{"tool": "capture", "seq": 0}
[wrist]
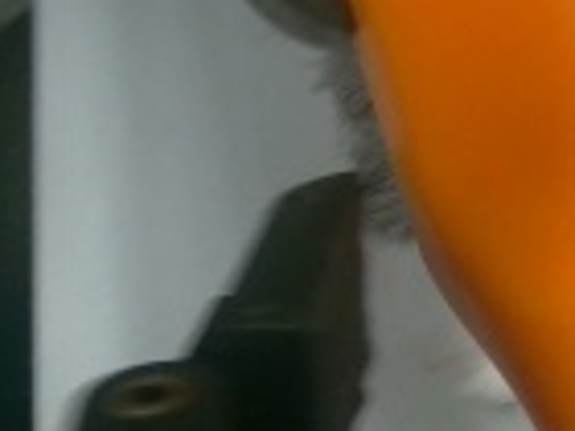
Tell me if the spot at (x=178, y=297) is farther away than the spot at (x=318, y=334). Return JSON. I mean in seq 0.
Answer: {"value": true}
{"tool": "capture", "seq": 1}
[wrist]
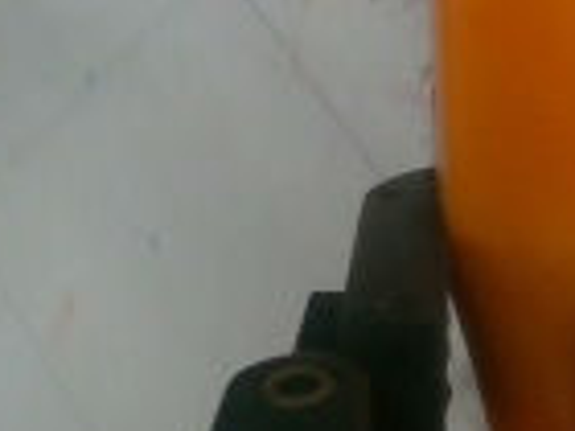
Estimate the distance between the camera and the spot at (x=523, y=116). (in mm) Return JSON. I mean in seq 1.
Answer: {"value_mm": 85}
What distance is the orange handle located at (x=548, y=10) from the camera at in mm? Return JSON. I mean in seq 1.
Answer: {"value_mm": 81}
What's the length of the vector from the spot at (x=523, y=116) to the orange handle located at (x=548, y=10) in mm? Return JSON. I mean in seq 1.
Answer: {"value_mm": 11}
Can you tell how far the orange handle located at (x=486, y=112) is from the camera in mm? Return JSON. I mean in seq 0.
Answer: {"value_mm": 88}
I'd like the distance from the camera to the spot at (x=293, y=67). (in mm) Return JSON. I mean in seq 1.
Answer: {"value_mm": 196}
